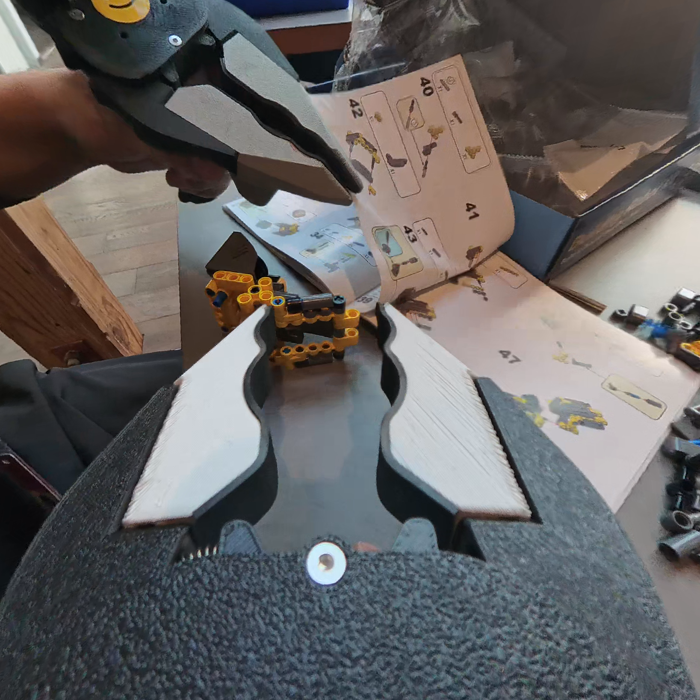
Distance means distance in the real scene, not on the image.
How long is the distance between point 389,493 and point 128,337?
1.133m

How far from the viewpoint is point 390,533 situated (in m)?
0.163

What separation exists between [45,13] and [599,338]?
351 millimetres

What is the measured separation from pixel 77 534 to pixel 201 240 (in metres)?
0.291

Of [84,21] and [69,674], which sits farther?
[84,21]

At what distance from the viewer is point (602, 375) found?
0.716ft

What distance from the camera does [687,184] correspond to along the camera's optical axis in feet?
1.146

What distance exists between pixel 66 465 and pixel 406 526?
31.3cm

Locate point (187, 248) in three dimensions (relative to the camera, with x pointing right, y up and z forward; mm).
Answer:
(-146, 90, 294)

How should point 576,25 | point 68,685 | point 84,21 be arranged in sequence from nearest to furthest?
1. point 68,685
2. point 84,21
3. point 576,25

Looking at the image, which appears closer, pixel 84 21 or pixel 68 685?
pixel 68 685

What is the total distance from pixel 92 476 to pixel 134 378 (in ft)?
1.179

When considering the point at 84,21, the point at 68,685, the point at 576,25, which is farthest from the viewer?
the point at 576,25

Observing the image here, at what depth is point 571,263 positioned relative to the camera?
0.276m

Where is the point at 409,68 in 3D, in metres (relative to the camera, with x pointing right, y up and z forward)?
(0.054, 0.267, 0.326)

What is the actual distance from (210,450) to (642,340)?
10.74 inches

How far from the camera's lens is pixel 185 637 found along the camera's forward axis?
43 mm

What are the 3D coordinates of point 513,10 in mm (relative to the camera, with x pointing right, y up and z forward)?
(133, 281, 289)

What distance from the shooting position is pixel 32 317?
2.426 feet

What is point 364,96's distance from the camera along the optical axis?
0.706 feet

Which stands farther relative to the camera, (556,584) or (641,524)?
(641,524)

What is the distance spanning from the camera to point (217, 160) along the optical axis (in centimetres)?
16.8

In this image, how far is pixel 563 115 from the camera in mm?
282
